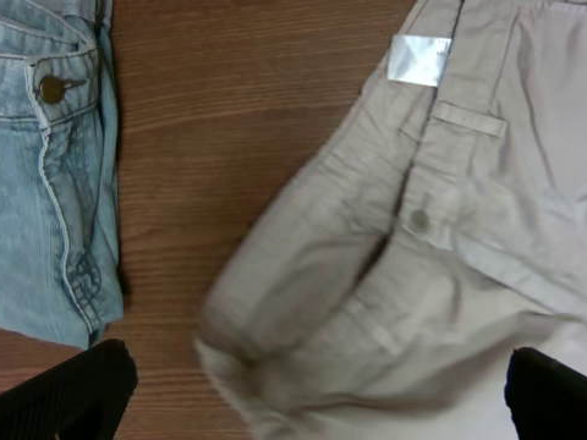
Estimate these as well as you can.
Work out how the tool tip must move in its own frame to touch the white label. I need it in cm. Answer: right 7.6; up 5.4; forward 26.3
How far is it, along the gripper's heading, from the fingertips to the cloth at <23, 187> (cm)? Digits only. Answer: 18.4
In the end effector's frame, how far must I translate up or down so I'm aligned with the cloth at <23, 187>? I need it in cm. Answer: down 2.7
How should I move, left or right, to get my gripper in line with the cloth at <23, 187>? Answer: left
